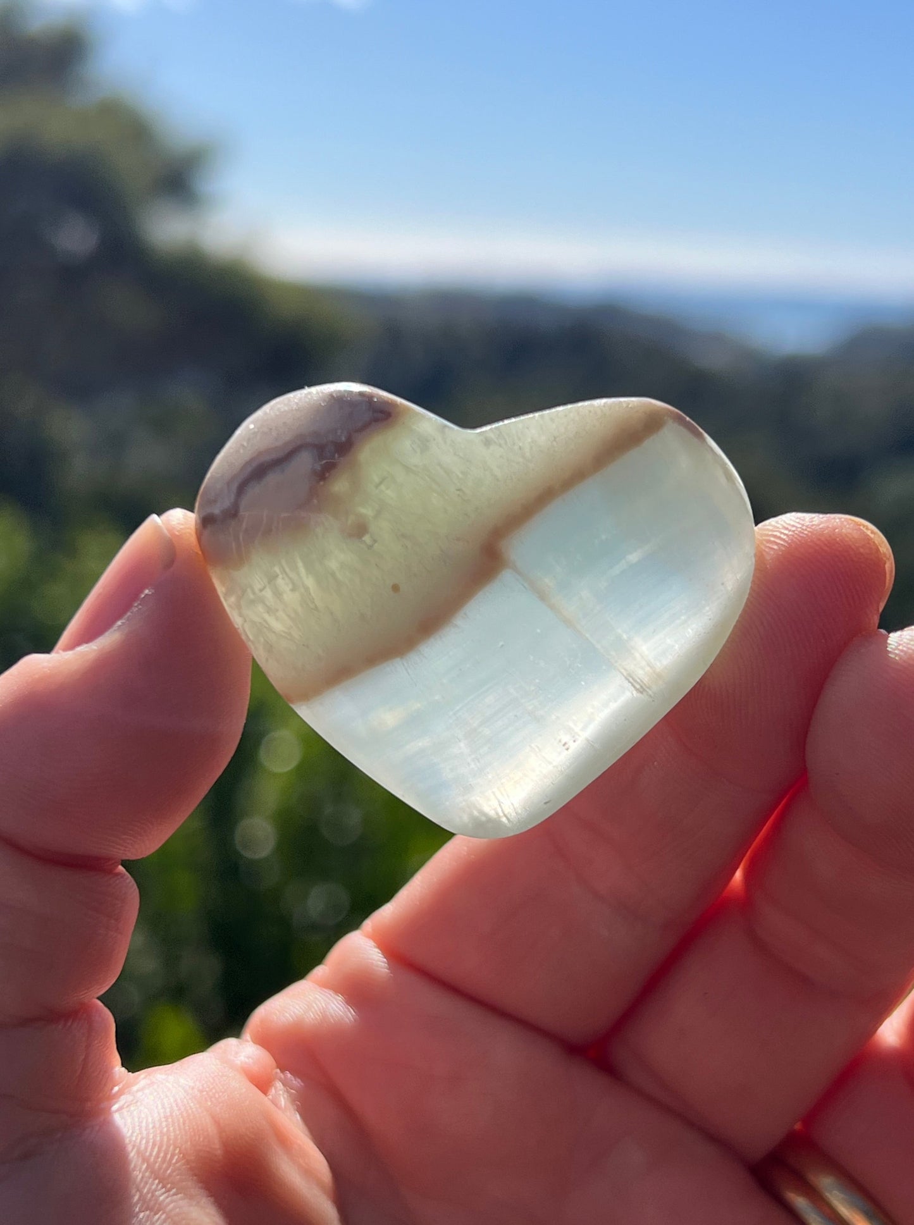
Query: Could you tell me the width of the polished stone heart? Spell it out.
Result: five centimetres
